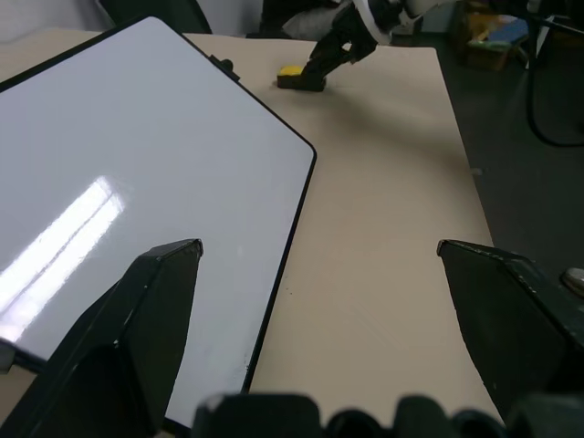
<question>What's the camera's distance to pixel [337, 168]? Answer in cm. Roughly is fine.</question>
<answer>Estimated at 39 centimeters.</answer>
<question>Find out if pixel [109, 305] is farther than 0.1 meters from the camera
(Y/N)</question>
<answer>N</answer>
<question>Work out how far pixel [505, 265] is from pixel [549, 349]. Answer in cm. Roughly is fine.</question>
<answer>Best guess: 2 centimeters.</answer>
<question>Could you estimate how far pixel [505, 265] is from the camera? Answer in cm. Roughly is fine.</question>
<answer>It's roughly 7 centimeters from the lens.</answer>
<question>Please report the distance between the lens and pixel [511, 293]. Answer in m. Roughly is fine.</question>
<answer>It's about 0.07 meters away.</answer>
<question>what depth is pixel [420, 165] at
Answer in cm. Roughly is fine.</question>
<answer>Depth: 39 centimeters.</answer>
